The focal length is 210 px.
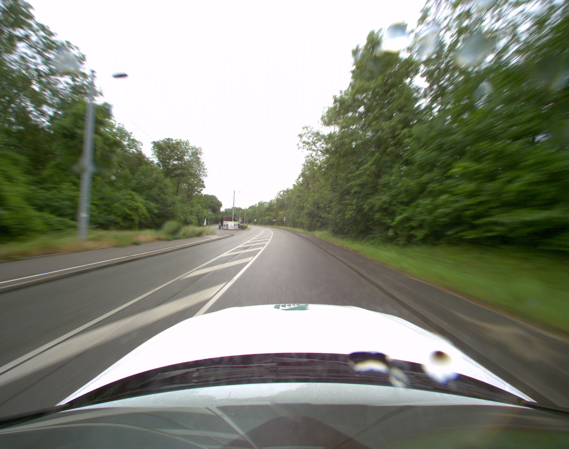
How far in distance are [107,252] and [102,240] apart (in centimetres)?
214

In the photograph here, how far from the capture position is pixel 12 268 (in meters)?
6.51

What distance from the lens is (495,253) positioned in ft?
23.3

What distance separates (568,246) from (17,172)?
23209 mm

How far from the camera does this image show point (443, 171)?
9.37m

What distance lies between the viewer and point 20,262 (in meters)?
7.35

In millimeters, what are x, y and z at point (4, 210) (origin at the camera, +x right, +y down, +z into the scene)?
(-11125, -509, 8348)

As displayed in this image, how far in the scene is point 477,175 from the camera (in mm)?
7821

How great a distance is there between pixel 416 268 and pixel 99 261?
1123 centimetres

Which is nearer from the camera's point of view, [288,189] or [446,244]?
[446,244]

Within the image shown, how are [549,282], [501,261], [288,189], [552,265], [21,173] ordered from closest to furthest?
1. [549,282]
2. [552,265]
3. [501,261]
4. [21,173]
5. [288,189]

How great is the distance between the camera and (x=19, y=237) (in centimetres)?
992

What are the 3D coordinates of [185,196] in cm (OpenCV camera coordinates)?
(-2610, -676, 5393)

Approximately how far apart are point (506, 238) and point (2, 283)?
14611mm

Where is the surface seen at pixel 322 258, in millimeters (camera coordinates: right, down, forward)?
(1527, 1545, 9472)

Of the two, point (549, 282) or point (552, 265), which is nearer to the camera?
point (549, 282)

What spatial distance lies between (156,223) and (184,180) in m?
21.0

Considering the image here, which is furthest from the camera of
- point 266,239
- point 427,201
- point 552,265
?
point 266,239

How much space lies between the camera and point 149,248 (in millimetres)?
12388

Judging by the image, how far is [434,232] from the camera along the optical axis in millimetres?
10174

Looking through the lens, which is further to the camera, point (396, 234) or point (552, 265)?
point (396, 234)

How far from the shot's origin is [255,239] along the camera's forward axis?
71.2 feet

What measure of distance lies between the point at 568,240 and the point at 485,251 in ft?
8.00
